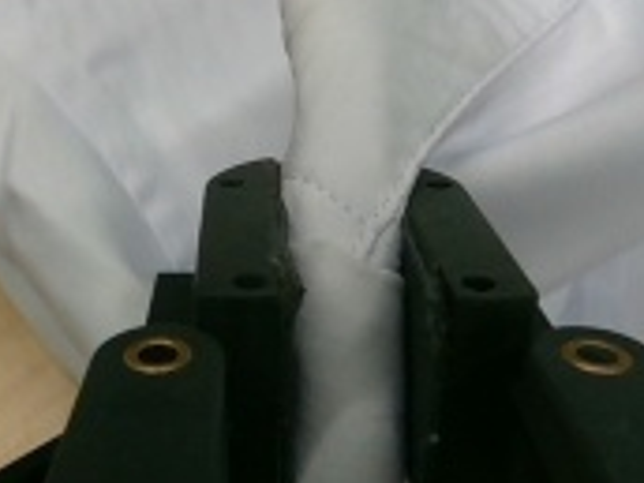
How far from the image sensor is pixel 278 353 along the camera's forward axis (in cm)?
8.0

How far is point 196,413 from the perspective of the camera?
0.065 m

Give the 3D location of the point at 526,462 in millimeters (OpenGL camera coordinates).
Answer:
(19, -21, -79)

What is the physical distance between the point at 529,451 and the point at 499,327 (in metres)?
0.012

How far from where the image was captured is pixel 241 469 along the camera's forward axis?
0.270ft

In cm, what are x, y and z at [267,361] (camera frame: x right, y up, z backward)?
(-0.5, -1.2, -8.0)

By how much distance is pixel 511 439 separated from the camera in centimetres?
8.2

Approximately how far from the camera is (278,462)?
82 mm

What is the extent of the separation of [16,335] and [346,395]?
3.66 inches

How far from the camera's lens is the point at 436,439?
0.082 m

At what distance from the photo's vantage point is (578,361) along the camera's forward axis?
2.96 inches

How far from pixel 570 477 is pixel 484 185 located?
0.068m

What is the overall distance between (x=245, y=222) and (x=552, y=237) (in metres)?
0.062

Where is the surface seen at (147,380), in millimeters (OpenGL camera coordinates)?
(-15, -12, -69)

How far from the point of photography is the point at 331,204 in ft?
0.329

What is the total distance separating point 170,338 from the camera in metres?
0.074
